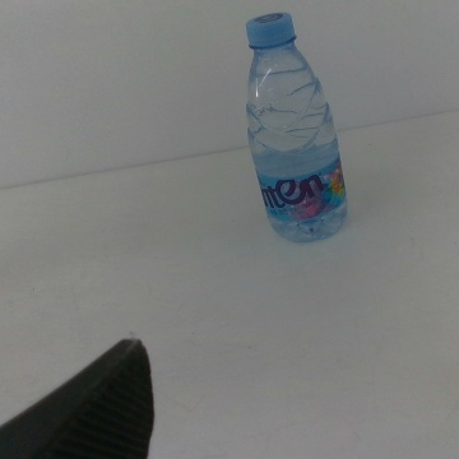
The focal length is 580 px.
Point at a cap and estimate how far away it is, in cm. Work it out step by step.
Pixel: (272, 32)
Edges: (247, 35), (292, 26)
Span in the image = √((292 - 247)² + (35 - 26)²) = 46 px
True span ≈ 3.0 cm
Depth = focal length · true span / span in the image = 580 · 3.0 / 46 = 37.8 cm
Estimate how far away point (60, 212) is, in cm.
59.1
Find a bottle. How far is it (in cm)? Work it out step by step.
Pixel: (291, 129)
Edges: (248, 137), (332, 118)
Span in the image = √((332 - 248)² + (137 - 118)²) = 86 px
True span ≈ 6.3 cm
Depth = focal length · true span / span in the image = 580 · 6.3 / 86 = 42.5 cm
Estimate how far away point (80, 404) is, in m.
0.088
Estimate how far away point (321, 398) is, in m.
0.324
